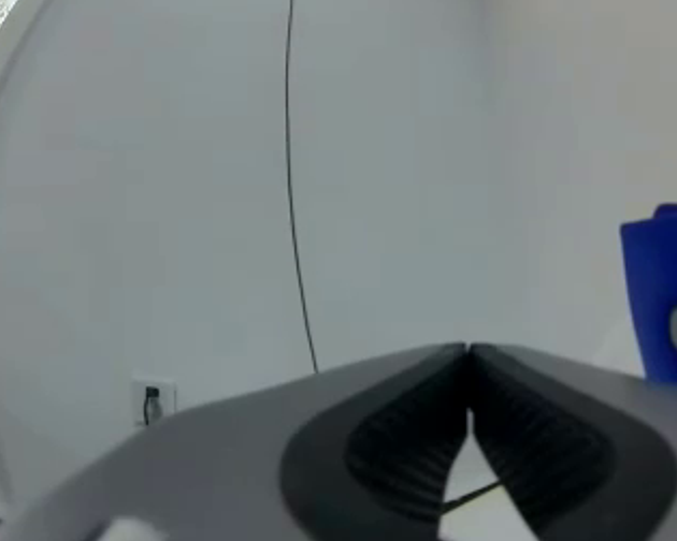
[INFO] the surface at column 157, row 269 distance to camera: 0.677 meters
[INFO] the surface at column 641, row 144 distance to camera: 0.488 meters
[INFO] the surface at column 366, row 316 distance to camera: 0.772 meters
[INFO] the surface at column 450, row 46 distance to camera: 0.911 meters
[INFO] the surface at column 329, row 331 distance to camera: 0.750 meters
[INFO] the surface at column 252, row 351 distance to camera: 0.711 meters
